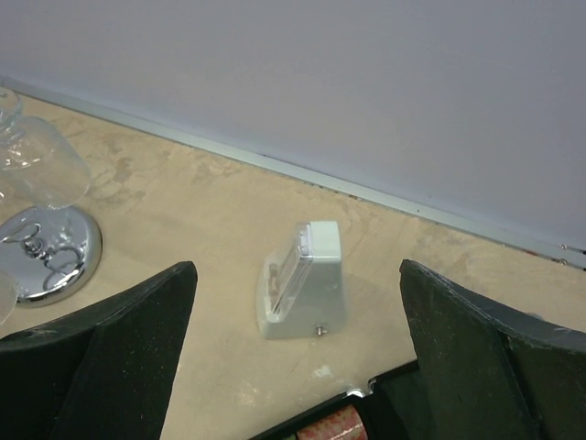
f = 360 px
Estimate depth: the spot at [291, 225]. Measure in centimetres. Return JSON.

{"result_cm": 52.3}

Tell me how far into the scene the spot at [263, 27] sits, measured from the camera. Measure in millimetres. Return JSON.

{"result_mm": 397}

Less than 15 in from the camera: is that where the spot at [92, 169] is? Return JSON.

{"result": false}

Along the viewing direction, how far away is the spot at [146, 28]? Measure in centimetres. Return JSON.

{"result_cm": 45.2}

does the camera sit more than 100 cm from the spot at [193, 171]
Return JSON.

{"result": false}

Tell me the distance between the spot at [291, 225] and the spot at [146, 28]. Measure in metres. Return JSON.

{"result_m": 0.316}

